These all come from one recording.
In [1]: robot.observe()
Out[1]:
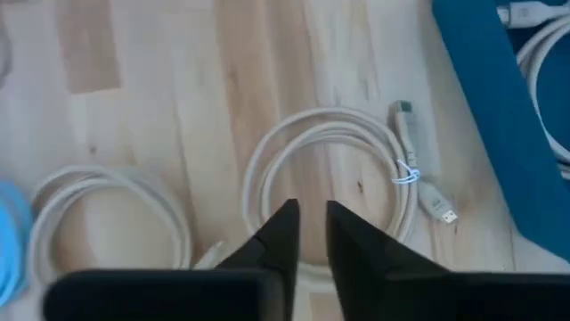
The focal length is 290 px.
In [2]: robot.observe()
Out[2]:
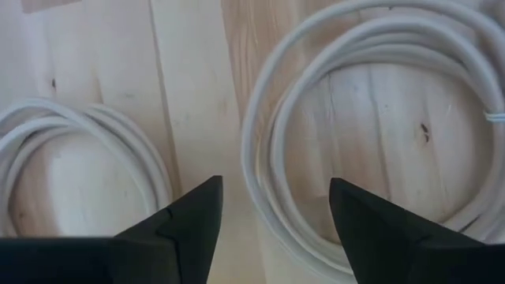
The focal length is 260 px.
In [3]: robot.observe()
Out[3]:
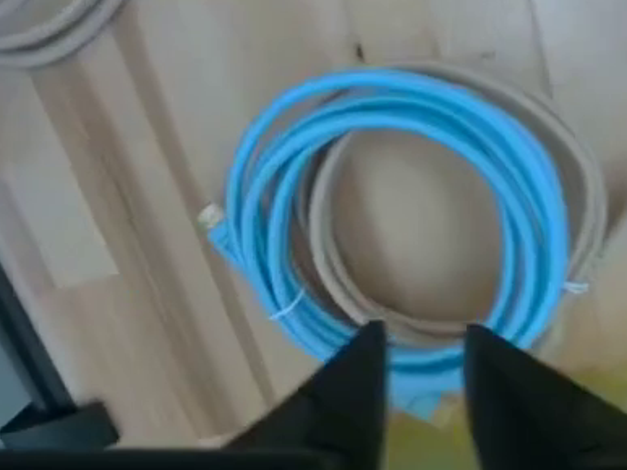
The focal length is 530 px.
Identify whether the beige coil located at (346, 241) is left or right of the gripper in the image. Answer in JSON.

{"estimate": "left"}

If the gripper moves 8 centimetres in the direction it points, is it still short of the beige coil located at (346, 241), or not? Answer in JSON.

{"estimate": true}

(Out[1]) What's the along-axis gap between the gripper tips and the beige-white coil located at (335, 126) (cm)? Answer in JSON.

{"estimate_cm": 15.0}

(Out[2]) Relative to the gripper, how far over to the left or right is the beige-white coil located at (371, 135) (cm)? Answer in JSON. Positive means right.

{"right_cm": 5.6}

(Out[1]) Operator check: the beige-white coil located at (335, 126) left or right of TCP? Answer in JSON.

{"estimate": "right"}

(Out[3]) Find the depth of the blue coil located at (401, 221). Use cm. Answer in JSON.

{"estimate_cm": 24.9}

